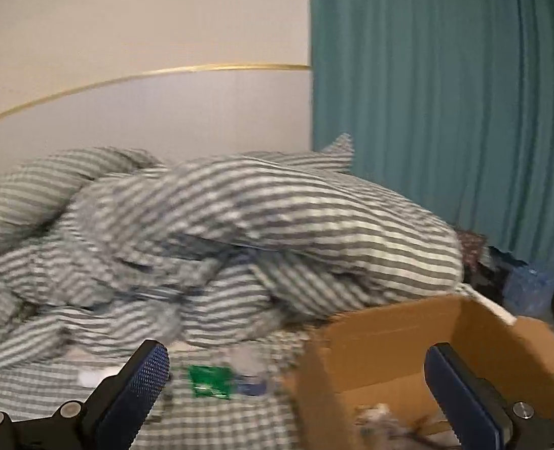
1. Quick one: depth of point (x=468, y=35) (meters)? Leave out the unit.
1.406
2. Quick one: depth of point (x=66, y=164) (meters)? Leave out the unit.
0.511
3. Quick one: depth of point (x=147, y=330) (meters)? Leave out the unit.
0.512
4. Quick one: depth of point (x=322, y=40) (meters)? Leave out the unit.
1.272
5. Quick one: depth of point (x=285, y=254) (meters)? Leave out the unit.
0.479
